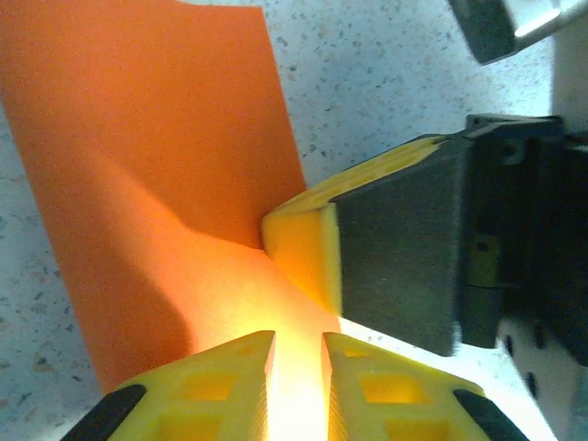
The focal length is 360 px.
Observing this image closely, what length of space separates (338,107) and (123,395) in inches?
5.09

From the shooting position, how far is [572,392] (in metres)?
0.07

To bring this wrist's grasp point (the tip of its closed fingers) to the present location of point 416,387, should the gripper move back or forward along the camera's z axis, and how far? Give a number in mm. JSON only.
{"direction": "back", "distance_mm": 27}

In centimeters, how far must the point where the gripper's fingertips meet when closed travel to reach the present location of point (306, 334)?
4.9

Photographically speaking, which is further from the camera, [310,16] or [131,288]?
[310,16]

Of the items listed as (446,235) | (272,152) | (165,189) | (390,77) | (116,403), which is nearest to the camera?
(116,403)

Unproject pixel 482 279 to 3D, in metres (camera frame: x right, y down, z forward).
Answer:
(0.052, 0.016, 0.098)

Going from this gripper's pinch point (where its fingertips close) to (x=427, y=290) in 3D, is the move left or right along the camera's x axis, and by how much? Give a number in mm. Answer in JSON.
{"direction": "right", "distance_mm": 34}

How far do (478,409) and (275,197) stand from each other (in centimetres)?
9.4

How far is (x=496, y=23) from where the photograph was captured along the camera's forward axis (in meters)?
0.10

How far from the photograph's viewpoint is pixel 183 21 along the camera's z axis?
0.386 feet

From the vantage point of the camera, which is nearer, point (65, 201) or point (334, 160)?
point (65, 201)

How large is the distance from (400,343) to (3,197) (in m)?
0.16

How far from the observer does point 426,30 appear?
0.18 m

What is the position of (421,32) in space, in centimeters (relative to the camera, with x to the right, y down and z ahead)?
(6.6, -9.6, 18.2)

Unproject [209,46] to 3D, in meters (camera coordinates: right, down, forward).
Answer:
(-0.029, -0.060, 0.122)

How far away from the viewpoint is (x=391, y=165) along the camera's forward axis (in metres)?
0.10

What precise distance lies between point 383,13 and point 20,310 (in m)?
0.18

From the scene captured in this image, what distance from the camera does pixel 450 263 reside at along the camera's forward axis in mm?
91

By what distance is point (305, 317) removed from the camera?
0.14 m

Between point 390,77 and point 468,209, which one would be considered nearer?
point 468,209

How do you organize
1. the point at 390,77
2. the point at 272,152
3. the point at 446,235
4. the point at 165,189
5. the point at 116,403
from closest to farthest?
the point at 116,403
the point at 446,235
the point at 165,189
the point at 272,152
the point at 390,77

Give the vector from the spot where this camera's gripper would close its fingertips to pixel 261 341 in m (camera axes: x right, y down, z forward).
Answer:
(-0.009, -0.006, -0.010)

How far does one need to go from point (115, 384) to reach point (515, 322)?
11.7cm

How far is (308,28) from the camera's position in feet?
0.47

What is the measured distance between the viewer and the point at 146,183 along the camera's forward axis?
110 mm

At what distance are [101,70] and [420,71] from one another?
0.15 m
